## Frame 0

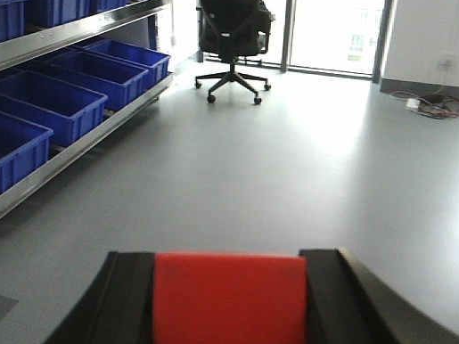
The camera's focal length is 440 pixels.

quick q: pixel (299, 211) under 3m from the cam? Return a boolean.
True
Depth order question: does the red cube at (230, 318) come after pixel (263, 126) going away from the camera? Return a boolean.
False
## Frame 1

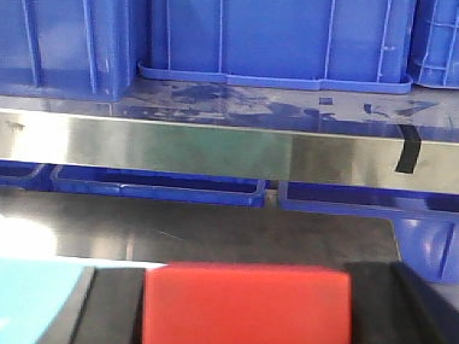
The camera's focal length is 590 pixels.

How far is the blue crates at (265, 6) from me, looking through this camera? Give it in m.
About 0.72m.
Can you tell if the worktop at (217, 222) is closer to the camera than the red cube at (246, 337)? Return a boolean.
False
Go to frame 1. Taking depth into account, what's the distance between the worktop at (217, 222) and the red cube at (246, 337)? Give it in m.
About 0.54m.
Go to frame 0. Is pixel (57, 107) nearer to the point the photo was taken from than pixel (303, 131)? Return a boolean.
True
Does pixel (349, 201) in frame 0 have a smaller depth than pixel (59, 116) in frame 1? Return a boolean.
False
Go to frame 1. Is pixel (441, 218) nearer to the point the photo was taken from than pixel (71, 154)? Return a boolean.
False
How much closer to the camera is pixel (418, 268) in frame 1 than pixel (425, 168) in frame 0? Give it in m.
1.28m.
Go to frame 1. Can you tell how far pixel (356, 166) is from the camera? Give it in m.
About 0.61m.
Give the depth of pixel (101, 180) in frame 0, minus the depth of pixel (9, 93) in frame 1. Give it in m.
1.53m.
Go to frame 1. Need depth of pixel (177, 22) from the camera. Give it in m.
About 0.74m.
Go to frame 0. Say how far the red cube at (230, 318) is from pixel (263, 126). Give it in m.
About 2.85m.
